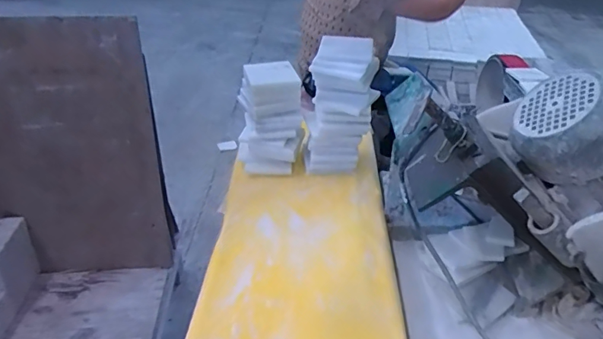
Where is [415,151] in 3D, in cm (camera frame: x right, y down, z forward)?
(18.5, -2.9, 73.9)

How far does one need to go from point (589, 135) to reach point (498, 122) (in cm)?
23.3

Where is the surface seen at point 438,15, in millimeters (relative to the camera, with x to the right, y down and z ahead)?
(468, -527, 1556)

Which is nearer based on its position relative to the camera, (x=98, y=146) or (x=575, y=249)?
(x=575, y=249)

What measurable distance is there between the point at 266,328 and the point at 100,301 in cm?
92.8

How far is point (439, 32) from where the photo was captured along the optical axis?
2379 mm

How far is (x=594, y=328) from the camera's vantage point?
726 mm

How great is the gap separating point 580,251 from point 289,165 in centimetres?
58.8

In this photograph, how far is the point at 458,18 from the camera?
2.638 m

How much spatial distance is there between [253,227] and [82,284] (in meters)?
0.898

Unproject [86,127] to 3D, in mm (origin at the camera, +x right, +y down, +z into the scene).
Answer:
(-648, -128, 1373)

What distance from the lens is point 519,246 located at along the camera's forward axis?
0.805 metres

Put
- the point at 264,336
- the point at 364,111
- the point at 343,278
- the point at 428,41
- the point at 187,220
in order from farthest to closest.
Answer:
the point at 428,41, the point at 187,220, the point at 364,111, the point at 343,278, the point at 264,336

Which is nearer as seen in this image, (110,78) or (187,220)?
(110,78)

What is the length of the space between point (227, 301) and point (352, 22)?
110.9 centimetres

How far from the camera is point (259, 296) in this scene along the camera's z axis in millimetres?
733

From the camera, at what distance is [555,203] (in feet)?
2.062

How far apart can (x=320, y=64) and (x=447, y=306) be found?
0.490 metres

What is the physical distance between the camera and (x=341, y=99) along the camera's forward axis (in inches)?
34.54

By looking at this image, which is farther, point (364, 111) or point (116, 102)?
point (116, 102)

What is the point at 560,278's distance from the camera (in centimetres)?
73.3

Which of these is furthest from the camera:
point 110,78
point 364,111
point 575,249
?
point 110,78

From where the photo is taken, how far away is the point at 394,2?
4.932 ft
